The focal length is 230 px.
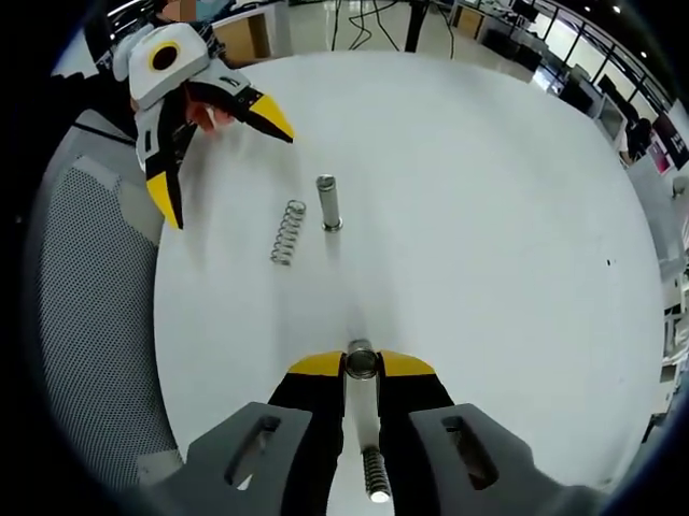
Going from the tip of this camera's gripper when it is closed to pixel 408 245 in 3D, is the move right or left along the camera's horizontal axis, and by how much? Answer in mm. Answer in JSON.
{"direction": "right", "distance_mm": 40}

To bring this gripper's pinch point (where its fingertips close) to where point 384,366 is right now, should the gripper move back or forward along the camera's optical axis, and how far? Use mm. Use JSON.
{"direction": "back", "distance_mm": 32}

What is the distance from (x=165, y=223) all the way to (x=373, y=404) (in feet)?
0.87

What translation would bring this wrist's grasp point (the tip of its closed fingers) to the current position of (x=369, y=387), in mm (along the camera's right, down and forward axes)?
(8, 32, 16)

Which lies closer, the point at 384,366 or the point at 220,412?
the point at 384,366

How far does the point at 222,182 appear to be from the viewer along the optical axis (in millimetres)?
199

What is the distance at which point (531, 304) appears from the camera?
162 millimetres

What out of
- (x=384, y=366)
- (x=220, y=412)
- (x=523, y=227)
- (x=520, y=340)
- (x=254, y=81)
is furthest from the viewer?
(x=254, y=81)

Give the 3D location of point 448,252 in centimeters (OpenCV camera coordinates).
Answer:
(7.8, -0.3, 17.8)

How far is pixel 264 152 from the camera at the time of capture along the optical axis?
0.696ft

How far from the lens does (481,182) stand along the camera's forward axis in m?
0.21

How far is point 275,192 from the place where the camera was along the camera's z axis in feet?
0.64

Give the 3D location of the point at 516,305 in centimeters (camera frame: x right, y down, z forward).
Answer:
(14.5, 4.5, 16.2)

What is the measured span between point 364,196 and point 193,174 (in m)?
0.20

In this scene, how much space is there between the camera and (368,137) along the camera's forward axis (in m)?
0.22

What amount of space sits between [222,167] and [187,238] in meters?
0.09

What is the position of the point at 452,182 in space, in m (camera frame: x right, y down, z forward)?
(0.098, -0.072, 0.203)

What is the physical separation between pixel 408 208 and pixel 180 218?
18.8cm

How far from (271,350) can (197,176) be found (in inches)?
8.03

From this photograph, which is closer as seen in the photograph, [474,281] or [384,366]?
[384,366]

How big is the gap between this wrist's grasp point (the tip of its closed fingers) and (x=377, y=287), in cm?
5.8

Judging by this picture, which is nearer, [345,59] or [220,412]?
[220,412]

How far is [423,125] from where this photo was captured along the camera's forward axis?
232 millimetres

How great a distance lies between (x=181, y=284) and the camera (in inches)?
6.40

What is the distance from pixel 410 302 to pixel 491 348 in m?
0.08

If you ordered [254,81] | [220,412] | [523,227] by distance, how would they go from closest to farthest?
[220,412], [523,227], [254,81]

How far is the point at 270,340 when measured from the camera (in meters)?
0.15
